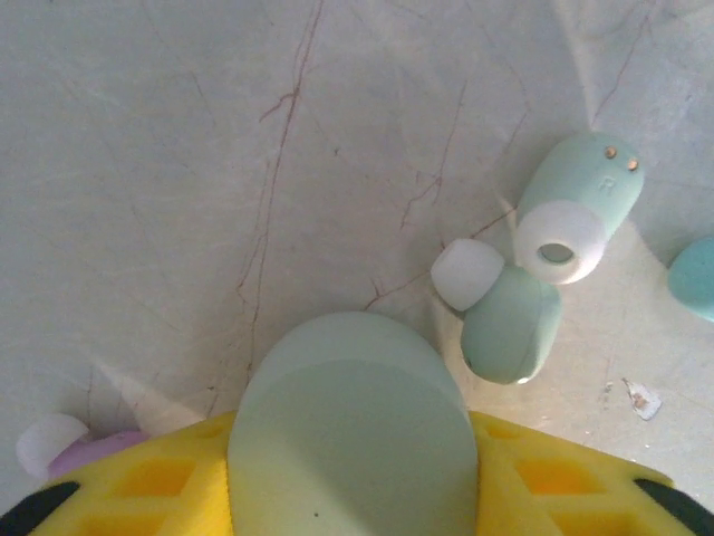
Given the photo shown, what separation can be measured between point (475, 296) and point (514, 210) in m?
0.018

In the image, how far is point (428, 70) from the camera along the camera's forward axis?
73 millimetres

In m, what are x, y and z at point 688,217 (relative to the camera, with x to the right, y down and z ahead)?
(0.062, -0.010, 0.079)

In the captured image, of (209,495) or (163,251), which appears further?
(163,251)

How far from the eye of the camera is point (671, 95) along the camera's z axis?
73 millimetres

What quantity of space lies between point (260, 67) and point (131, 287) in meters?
0.048

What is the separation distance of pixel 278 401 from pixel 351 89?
5.2 cm

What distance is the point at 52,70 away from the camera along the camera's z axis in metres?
0.074

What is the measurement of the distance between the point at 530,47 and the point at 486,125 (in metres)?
0.014

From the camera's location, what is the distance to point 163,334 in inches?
3.49

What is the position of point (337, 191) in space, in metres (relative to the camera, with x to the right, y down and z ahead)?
(-0.002, -0.014, 0.079)

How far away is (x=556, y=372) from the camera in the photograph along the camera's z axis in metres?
0.089

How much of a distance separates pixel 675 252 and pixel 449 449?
57 mm

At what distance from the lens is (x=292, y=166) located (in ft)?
0.256

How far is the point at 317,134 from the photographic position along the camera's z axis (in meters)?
0.076

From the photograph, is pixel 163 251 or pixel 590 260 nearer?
pixel 590 260

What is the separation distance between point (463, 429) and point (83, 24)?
89 millimetres

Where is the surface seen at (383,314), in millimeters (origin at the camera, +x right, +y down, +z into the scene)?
(6, 9, 86)

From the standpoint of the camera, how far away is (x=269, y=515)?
0.220 ft

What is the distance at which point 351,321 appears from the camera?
0.255 feet
